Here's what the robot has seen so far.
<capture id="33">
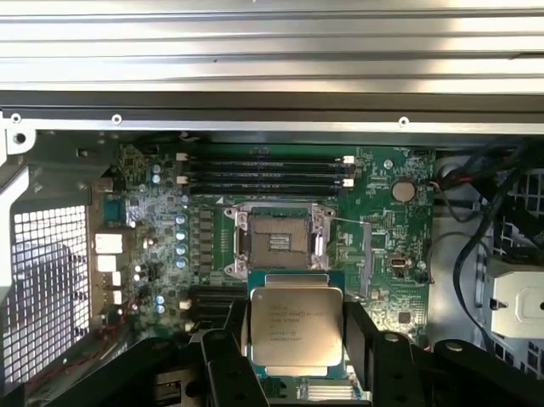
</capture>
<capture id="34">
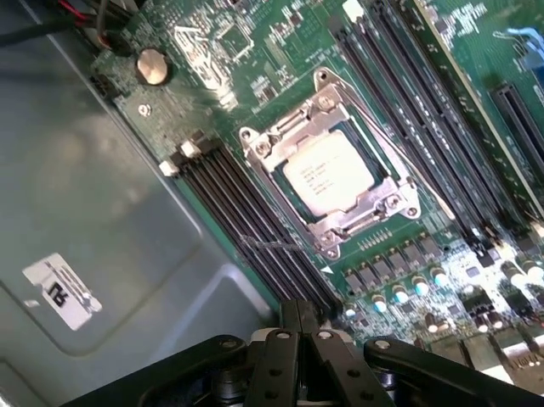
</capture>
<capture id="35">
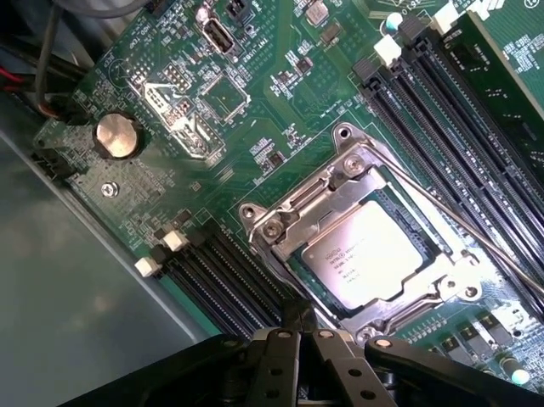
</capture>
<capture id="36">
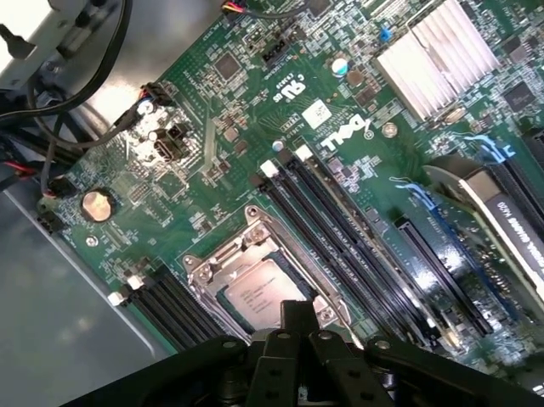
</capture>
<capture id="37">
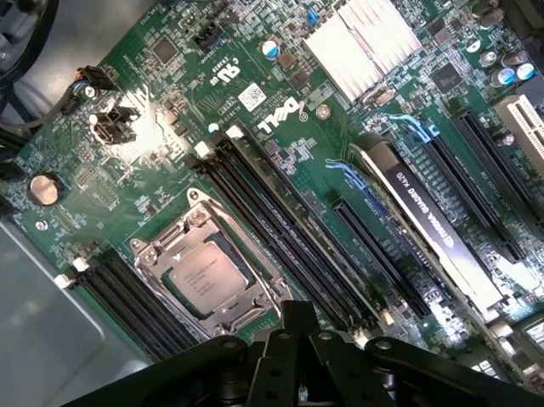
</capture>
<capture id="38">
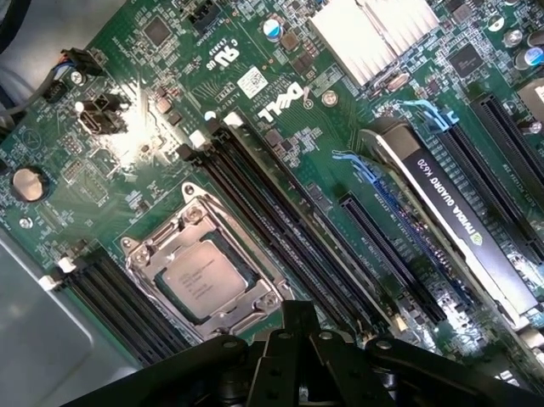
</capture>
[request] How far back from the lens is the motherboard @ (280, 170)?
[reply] 17.9 centimeters
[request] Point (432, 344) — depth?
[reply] 20.3 centimeters
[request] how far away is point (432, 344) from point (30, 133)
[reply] 27.8 centimeters
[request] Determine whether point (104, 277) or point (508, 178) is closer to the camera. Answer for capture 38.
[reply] Point (508, 178)
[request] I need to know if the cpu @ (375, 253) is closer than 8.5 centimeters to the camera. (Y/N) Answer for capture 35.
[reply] N
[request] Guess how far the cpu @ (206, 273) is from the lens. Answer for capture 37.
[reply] 21.8 centimeters
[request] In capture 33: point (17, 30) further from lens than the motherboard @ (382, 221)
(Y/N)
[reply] N
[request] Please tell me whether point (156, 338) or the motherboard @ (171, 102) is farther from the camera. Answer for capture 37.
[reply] Point (156, 338)
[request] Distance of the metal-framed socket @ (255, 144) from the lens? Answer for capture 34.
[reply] 20.4 centimeters
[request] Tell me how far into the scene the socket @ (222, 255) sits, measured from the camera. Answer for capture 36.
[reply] 21.4 centimeters
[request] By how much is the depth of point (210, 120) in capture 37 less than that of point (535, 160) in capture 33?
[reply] 5.8 centimeters
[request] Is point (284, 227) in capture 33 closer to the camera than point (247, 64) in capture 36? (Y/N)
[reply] N
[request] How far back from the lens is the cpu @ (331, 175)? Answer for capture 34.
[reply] 19.7 centimeters
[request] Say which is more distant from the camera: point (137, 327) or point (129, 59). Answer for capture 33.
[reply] Point (137, 327)
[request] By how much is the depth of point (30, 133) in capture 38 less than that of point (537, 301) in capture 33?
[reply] 3.2 centimeters
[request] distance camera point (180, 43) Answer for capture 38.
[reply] 17.8 centimeters
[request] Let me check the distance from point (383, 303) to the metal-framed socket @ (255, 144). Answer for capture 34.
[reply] 13.1 centimeters
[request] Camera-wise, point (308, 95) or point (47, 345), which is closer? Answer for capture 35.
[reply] Point (308, 95)
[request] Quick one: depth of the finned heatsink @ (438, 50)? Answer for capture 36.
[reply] 16.6 centimeters
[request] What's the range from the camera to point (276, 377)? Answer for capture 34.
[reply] 8.0 centimeters
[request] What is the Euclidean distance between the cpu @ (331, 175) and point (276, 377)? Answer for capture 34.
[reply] 13.5 centimeters
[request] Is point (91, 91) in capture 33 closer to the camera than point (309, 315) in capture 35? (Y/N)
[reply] N
